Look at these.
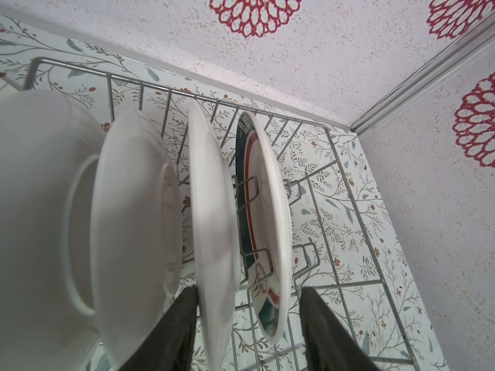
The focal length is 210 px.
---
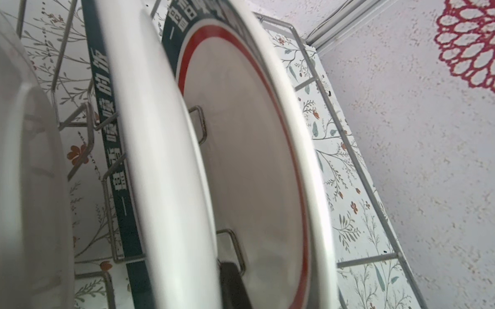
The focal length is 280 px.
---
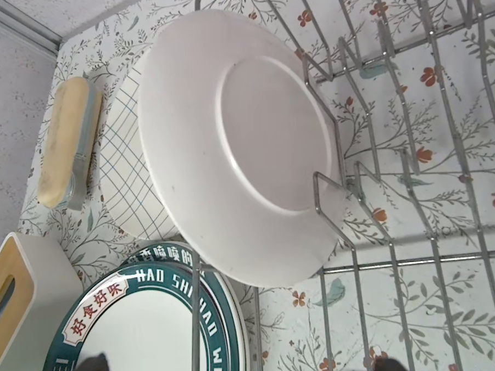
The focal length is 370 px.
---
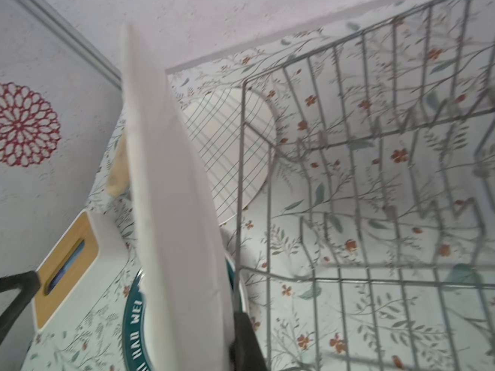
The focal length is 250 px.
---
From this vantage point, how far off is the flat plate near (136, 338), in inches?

13.4 inches

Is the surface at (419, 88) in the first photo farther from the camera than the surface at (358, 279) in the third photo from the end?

yes

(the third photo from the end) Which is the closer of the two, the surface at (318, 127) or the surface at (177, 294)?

the surface at (177, 294)

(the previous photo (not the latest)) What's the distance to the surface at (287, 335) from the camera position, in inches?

11.8 inches

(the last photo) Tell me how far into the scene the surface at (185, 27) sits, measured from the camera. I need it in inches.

20.7 inches

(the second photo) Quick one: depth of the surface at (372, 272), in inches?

17.0 inches

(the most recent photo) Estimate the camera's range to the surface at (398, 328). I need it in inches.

9.8 inches

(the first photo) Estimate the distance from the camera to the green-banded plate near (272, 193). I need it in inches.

4.8 inches

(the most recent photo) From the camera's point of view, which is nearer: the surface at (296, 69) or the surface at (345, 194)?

the surface at (345, 194)

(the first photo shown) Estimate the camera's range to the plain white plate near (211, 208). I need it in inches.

4.0 inches

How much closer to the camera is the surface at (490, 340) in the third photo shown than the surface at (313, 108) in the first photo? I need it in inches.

13.5 inches

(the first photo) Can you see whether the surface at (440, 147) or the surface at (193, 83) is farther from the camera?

the surface at (440, 147)

